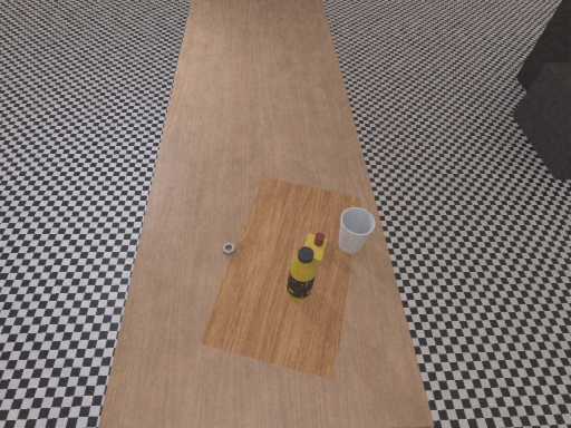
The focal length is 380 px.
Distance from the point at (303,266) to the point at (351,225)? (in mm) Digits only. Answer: 230
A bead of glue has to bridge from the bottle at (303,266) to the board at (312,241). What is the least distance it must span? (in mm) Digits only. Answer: 54
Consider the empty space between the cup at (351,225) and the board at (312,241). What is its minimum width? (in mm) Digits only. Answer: 26
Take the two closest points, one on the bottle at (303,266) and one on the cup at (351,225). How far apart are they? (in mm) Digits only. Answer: 111
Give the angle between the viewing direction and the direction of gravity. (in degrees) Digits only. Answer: 38
